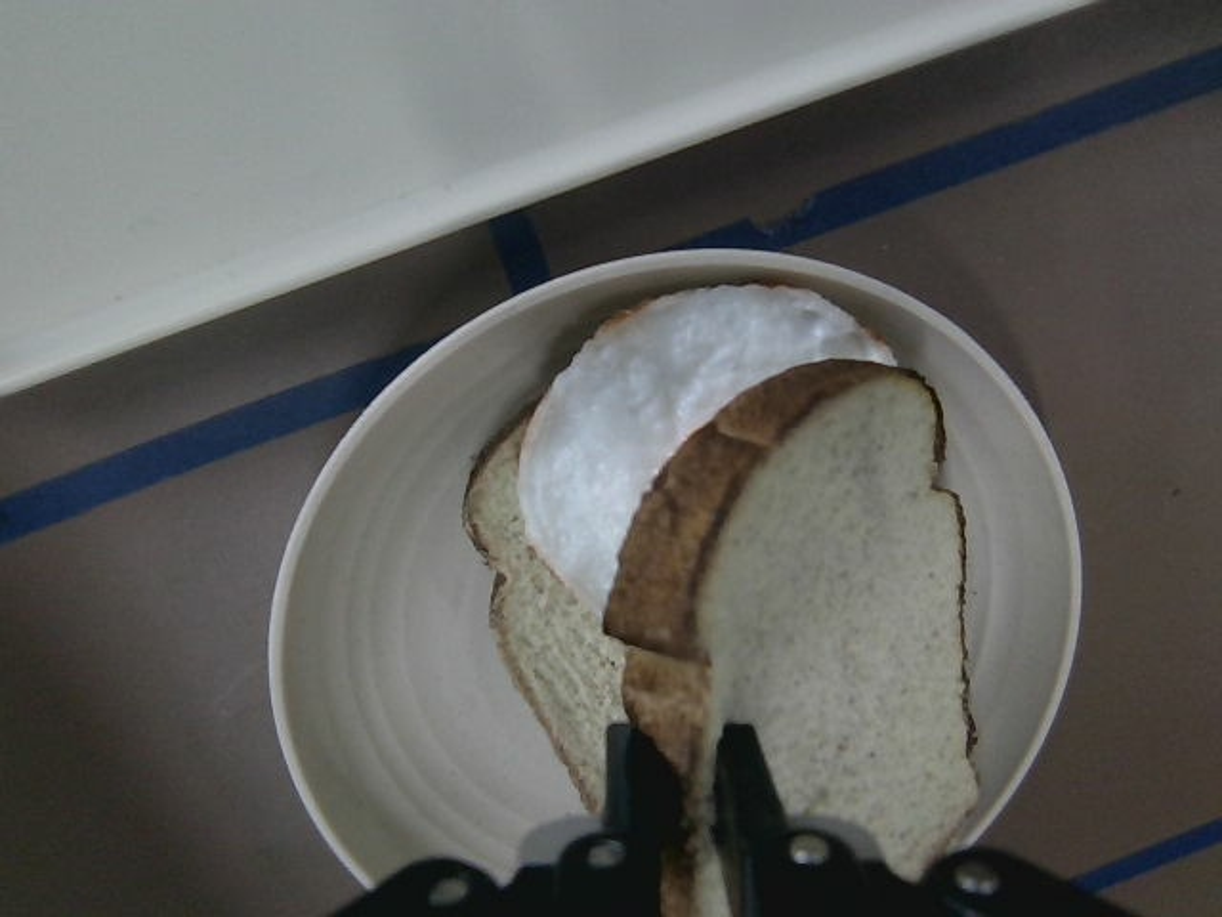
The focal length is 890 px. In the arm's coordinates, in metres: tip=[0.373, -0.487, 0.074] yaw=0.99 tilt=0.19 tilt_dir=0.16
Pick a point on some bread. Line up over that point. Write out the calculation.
Bread: pixel (842, 575)
Where the gripper would land: (680, 778)
Gap right in the picture ≈ 0.035 m
Gap up in the picture ≈ 0.031 m
Picture right, in the arm's axes = (cos(yaw), sin(yaw)) = (cos(0.99), sin(0.99)) = (0.549, 0.836)
Picture up, in the arm's axes = (-sin(yaw), cos(yaw)) = (-0.836, 0.549)
Move = gap right × picture right + gap up × picture up = 0.035 × (0.549, 0.836) + 0.031 × (-0.836, 0.549) = (-0.007, 0.046) m
New position = tip + move = (0.373, -0.487) + (-0.007, 0.046) = (0.366, -0.441) m
Distance to move = √((-0.007)² + 0.046²) = 0.047 m
Lined up before moving (within 0.02 m)? 0.047 ≥ 0.02, so no
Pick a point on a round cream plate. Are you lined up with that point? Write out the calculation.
Round cream plate: pixel (325, 631)
Where the gripper would land: (680, 778)
Gap right in the picture ≈ -0.072 m
Gap up in the picture ≈ 0.006 m
Picture right, in the arm's axes = (cos(yaw), sin(yaw)) = (cos(0.99), sin(0.99)) = (0.549, 0.836)
Picture up, in the arm's axes = (-sin(yaw), cos(yaw)) = (-0.836, 0.549)
Move = gap right × picture right + gap up × picture up = -0.072 × (0.549, 0.836) + 0.006 × (-0.836, 0.549) = (-0.045, -0.057) m
New position = tip + move = (0.373, -0.487) + (-0.045, -0.057) = (0.328, -0.544) m
Distance to move = √((-0.045)² + (-0.057)²) = 0.073 m
Lined up (within 0.02 m)? 0.073 ≥ 0.02, so no
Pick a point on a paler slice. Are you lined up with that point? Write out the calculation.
Paler slice: pixel (545, 650)
Where the gripper would land: (680, 778)
Gap right in the picture ≈ -0.021 m
Gap up in the picture ≈ -0.002 m
Picture right, in the arm's axes = (cos(yaw), sin(yaw)) = (cos(0.99), sin(0.99)) = (0.549, 0.836)
Picture up, in the arm's axes = (-sin(yaw), cos(yaw)) = (-0.836, 0.549)
Move = gap right × picture right + gap up × picture up = -0.021 × (0.549, 0.836) + (-0.002) × (-0.836, 0.549) = (-0.010, -0.019) m
New position = tip + move = (0.373, -0.487) + (-0.010, -0.019) = (0.363, -0.506) m
Distance to move = √((-0.010)² + (-0.019)²) = 0.021 m
Lined up (within 0.02 m)? 0.021 ≥ 0.02, so no
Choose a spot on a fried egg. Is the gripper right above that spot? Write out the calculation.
Fried egg: pixel (669, 402)
Where the gripper would land: (680, 778)
Gap right in the picture ≈ 0.008 m
Gap up in the picture ≈ 0.059 m
Picture right, in the arm's axes = (cos(yaw), sin(yaw)) = (cos(0.99), sin(0.99)) = (0.549, 0.836)
Picture up, in the arm's axes = (-sin(yaw), cos(yaw)) = (-0.836, 0.549)
Move = gap right × picture right + gap up × picture up = 0.008 × (0.549, 0.836) + 0.059 × (-0.836, 0.549) = (-0.045, 0.039) m
New position = tip + move = (0.373, -0.487) + (-0.045, 0.039) = (0.328, -0.448) m
Distance to move = √((-0.045)² + 0.039²) = 0.060 m
Lined up (within 0.02 m)? 0.060 ≥ 0.02, so no
